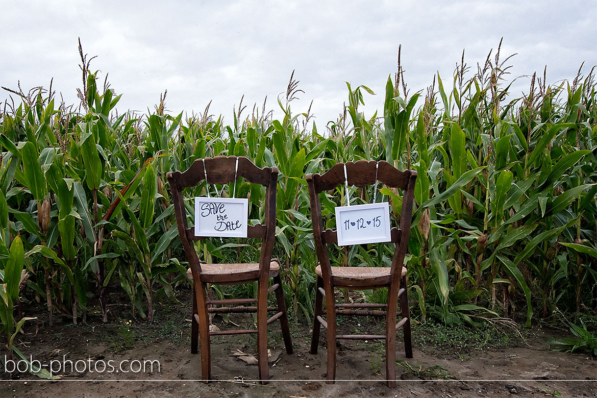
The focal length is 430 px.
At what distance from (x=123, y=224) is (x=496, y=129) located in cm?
280

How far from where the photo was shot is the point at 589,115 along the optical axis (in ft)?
10.8

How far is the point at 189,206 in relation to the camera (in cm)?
314

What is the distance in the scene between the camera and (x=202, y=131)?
375cm

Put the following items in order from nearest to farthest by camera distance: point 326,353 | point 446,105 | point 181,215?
point 181,215 → point 326,353 → point 446,105

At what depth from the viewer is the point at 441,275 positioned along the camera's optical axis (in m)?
2.80

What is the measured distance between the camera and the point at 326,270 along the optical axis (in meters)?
2.23

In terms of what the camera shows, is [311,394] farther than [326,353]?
No

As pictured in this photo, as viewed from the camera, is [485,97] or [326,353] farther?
[485,97]

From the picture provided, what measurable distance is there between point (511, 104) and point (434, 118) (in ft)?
2.56

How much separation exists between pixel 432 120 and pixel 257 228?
6.63ft

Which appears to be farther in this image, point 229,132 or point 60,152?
point 229,132

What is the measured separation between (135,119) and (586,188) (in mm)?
3830

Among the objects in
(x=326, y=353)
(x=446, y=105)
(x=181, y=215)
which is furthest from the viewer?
(x=446, y=105)

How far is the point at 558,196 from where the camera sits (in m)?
2.85

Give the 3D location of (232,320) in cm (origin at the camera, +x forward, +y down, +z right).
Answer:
(326, 91, -49)

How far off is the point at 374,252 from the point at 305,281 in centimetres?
84

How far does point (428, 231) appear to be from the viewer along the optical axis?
9.64 ft

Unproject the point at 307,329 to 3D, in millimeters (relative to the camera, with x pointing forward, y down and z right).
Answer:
(3096, 937, 68)

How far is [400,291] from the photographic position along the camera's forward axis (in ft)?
8.26

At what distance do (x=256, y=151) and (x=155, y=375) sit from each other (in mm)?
1883

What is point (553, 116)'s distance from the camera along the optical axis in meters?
3.60

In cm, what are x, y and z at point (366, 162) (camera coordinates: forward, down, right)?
(217, -18, 34)
